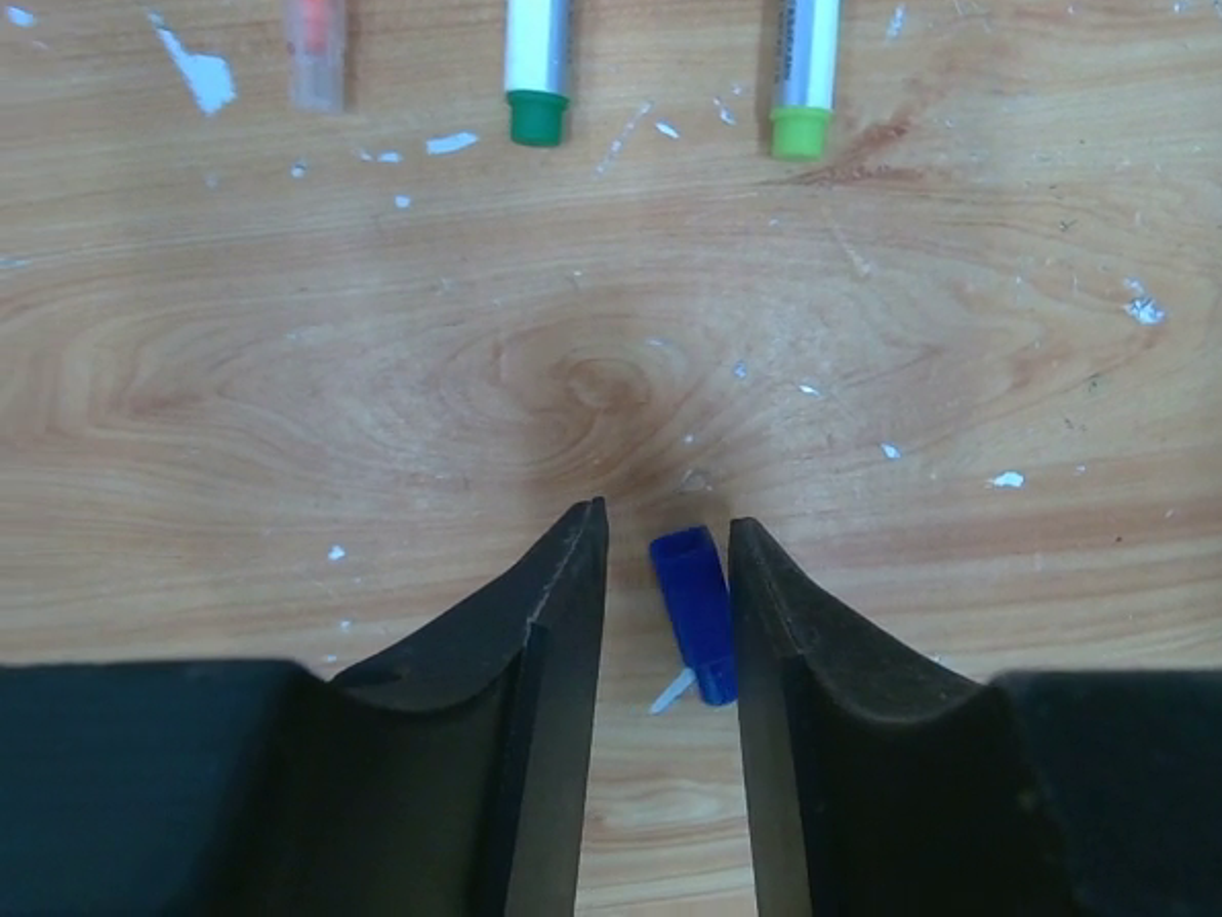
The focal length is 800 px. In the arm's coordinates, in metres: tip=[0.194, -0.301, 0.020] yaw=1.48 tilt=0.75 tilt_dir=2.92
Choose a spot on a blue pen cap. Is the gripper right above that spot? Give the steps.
Blue pen cap: at (694, 606)
Spot straight below the gripper: (662, 526)
Gap right in the image ~ 0.006 m
Gap up in the image ~ -0.012 m
Image right, in the arm's axes = (cos(yaw), sin(yaw)) = (cos(1.48), sin(1.48)) = (0.091, 0.996)
Image up, in the arm's axes = (-sin(yaw), cos(yaw)) = (-0.996, 0.091)
Move = gap right * image right + gap up * image up = 0.006 * (0.091, 0.996) + (-0.012) * (-0.996, 0.091) = (0.012, 0.005) m
New position = tip + move = (0.194, -0.301) + (0.012, 0.005) = (0.206, -0.296) m
Length of the move = sqrt(0.012**2 + 0.005**2) = 0.013 m
Lined up (within 0.02 m)? 0.013 < 0.02, so yes
